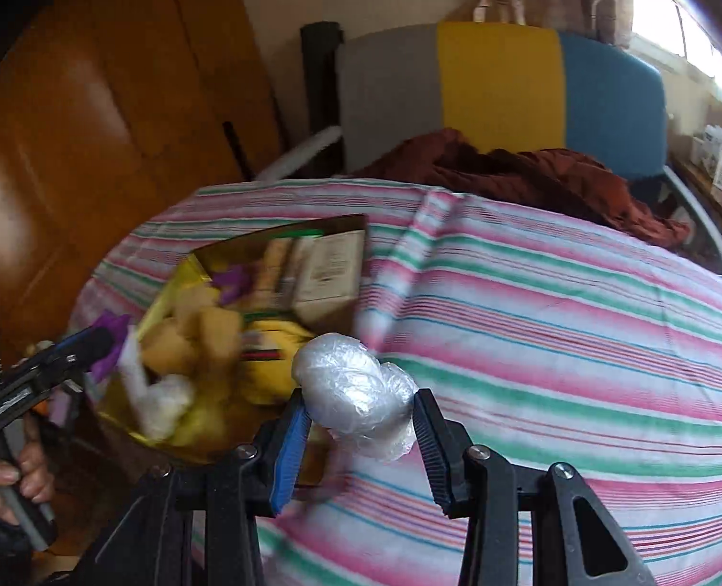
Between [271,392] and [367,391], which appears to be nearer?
[367,391]

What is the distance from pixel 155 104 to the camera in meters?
0.698

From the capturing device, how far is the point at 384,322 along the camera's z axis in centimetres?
28.6

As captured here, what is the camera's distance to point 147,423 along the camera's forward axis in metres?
0.206

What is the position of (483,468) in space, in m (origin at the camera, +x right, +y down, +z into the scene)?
(0.034, 0.047, 0.065)

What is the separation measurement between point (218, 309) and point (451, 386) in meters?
0.214

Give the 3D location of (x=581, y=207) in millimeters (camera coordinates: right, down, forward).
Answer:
(358, -149, 368)

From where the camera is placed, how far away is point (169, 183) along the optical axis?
0.866m

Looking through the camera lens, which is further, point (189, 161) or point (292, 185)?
point (189, 161)

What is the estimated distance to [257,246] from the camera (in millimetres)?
371

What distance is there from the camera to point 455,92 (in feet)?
2.307

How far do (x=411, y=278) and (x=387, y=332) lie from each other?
0.077m

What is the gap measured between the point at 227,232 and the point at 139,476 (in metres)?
0.428

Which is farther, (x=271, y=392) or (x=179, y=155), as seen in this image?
(x=179, y=155)

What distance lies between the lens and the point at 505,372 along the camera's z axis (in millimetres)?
217

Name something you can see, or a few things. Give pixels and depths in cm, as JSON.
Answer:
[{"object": "plastic-wrapped ball", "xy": [355, 397], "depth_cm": 10.3}]

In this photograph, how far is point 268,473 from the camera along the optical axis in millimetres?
65

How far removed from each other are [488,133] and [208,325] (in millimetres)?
887
